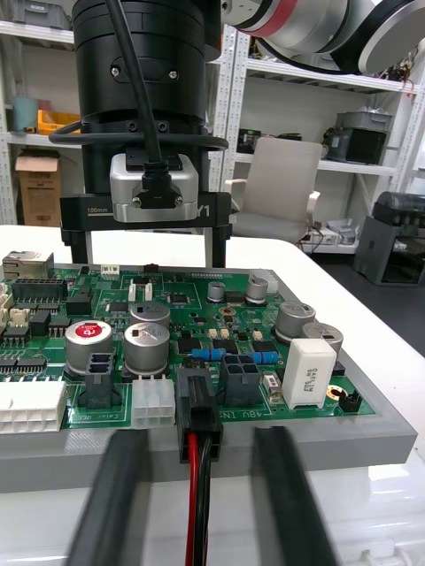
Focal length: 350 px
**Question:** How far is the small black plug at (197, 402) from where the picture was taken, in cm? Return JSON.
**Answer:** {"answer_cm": 11}

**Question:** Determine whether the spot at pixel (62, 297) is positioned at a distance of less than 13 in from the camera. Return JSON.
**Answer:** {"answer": true}

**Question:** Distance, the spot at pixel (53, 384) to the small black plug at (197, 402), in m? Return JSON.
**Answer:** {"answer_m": 0.05}

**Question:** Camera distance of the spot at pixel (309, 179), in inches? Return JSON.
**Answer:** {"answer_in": 84}

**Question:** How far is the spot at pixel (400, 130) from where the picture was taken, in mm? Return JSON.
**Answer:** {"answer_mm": 2769}

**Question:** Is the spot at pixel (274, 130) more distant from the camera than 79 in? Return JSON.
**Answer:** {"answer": true}

